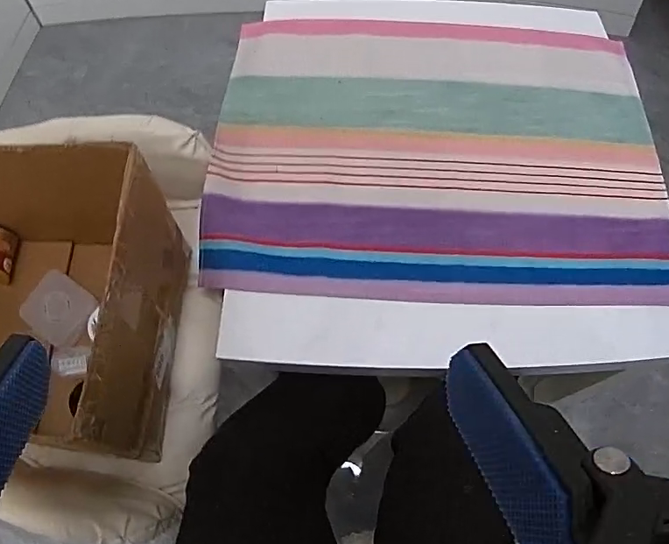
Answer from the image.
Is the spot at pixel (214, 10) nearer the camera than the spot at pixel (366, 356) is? No.
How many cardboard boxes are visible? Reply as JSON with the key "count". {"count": 1}
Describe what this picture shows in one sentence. A colourful striped cloth lies flat on a white table, with an open cardboard box holding a few items on a cream padded surface to the left and two blue-padded gripper fingers at the bottom.
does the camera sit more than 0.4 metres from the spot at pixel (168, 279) Yes.
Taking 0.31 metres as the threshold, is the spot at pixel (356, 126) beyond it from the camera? Yes.
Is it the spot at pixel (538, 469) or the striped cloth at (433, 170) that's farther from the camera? The striped cloth at (433, 170).
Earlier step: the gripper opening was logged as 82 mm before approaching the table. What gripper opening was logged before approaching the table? 82 mm
